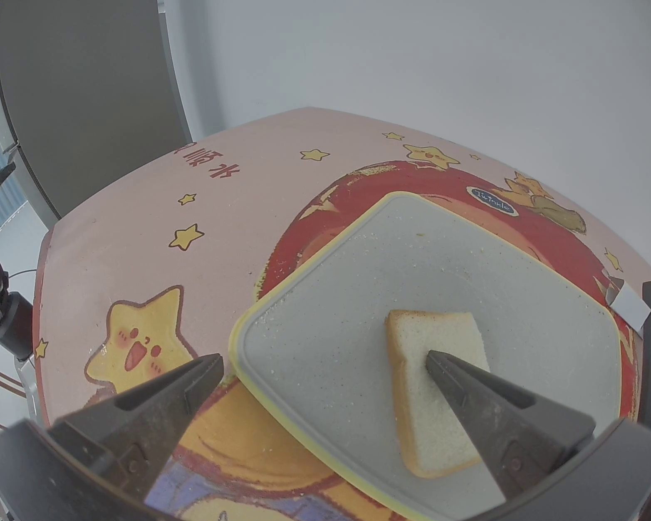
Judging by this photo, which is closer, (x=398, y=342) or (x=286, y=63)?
(x=398, y=342)

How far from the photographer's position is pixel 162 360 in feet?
0.313

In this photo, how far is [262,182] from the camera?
0.683ft

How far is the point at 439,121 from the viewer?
0.316m

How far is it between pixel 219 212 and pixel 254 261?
7.4 centimetres

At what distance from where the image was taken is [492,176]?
0.244 m

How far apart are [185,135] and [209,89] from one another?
0.263 meters

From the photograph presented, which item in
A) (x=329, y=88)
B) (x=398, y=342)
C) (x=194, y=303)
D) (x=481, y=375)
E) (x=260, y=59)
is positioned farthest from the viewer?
(x=260, y=59)

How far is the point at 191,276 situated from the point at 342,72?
18.77 inches

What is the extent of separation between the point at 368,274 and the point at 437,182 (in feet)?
0.536

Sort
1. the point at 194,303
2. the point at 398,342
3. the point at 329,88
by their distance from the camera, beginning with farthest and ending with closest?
the point at 329,88 > the point at 194,303 > the point at 398,342

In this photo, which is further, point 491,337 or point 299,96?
point 299,96

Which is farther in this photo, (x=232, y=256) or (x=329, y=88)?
(x=329, y=88)

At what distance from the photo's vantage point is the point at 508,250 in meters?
0.149

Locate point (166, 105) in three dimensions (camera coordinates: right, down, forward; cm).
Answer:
(-46.5, -44.6, 44.8)

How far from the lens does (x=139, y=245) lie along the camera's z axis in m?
0.151

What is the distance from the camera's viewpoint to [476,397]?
59 millimetres

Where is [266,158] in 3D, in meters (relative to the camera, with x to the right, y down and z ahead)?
(-0.074, -0.126, 0.248)

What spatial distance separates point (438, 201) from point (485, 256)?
2.93 inches

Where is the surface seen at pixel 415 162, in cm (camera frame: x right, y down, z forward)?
(11.6, -12.4, 24.9)

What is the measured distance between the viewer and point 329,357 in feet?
0.331

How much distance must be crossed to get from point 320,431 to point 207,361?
0.189 feet

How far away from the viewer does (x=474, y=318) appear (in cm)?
11.2
